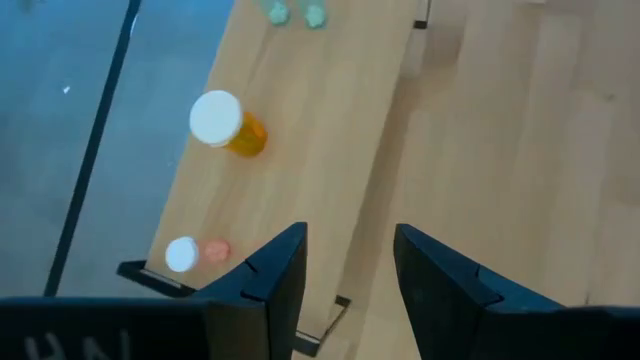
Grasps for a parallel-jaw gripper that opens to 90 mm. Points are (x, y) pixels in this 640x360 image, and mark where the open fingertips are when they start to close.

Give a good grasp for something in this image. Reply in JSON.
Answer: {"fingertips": [[199, 225], [202, 281]]}

